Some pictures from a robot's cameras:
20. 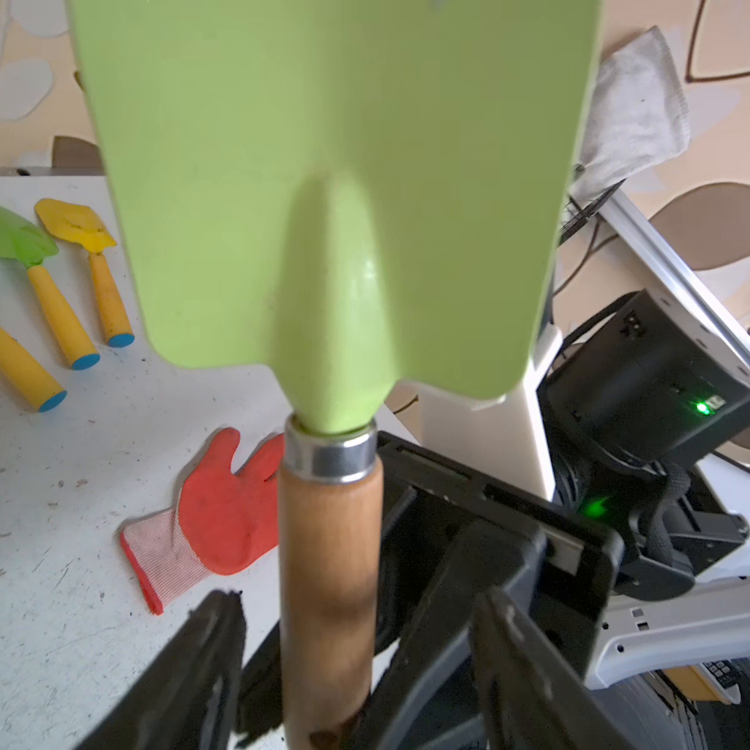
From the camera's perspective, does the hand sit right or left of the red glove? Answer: right
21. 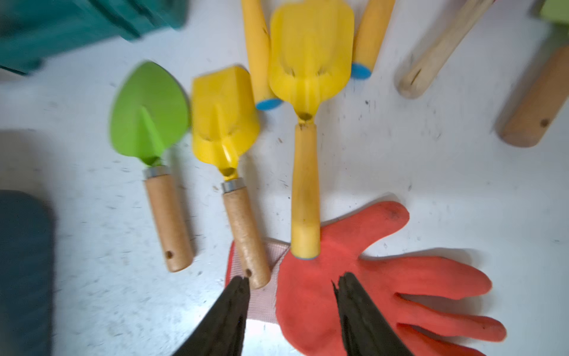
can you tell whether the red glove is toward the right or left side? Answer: right
